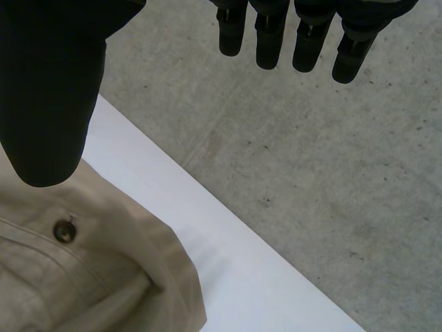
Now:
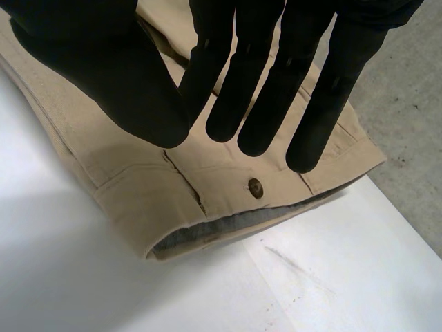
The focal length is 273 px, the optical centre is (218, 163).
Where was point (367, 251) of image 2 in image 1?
out of view
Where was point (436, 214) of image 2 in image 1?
[305, 246]
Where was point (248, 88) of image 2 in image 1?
out of view
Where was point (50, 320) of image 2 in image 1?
out of view
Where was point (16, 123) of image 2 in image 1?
out of view
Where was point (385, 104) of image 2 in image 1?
[241, 148]
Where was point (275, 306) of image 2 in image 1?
out of view
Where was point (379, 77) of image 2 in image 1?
[230, 122]
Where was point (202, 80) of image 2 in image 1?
out of view
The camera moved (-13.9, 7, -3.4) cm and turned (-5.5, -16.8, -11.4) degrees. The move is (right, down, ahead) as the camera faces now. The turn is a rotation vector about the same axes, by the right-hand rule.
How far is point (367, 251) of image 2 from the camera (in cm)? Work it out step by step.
Match in image 1: out of view, so can't triangulate
Depth by eye ≈ 34.1 cm
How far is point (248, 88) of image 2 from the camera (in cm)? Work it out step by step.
Match in image 1: out of view, so can't triangulate
Depth by eye ≈ 13.2 cm
